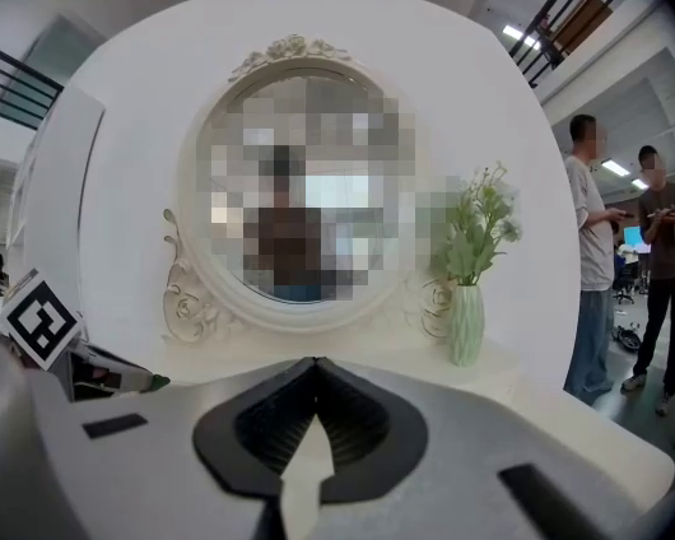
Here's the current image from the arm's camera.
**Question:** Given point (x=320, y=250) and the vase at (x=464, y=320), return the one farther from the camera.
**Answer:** Point (x=320, y=250)

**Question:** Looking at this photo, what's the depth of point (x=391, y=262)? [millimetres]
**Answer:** 335 millimetres

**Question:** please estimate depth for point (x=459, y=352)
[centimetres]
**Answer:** 26.0 centimetres

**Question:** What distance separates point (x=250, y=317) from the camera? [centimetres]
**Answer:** 33.4 centimetres

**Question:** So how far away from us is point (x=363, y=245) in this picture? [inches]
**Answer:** 14.2 inches

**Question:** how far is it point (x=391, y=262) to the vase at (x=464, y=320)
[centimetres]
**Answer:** 14.8 centimetres

